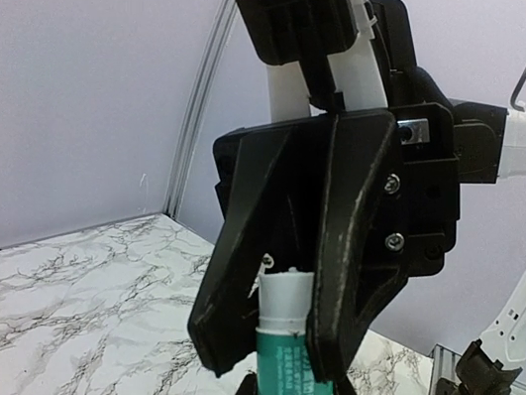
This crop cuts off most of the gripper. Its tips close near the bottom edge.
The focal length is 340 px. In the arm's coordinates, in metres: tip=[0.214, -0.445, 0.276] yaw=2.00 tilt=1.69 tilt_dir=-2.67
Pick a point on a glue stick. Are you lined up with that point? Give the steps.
Glue stick: at (289, 376)
Going straight down, the gripper lands at: (296, 388)
Gap right in the picture ~ -0.010 m
Gap up in the picture ~ -0.017 m, ignoring height (the point only appears above the landing spot because of the viewpoint)
Picture right, in the arm's axes = (cos(yaw), sin(yaw)) = (cos(2.00), sin(2.00)) = (-0.416, 0.909)
Picture up, in the arm's axes = (-sin(yaw), cos(yaw)) = (-0.909, -0.416)
Move = gap right * picture right + gap up * picture up = -0.010 * (-0.416, 0.909) + (-0.017) * (-0.909, -0.416) = (0.020, -0.002) m
New position = tip + move = (0.214, -0.445) + (0.020, -0.002) = (0.234, -0.447) m
Length of the move = sqrt(0.020**2 + (-0.002)**2) = 0.02010 m
Lined up (within 0.02 m)? 0.02010 >= 0.02, so no
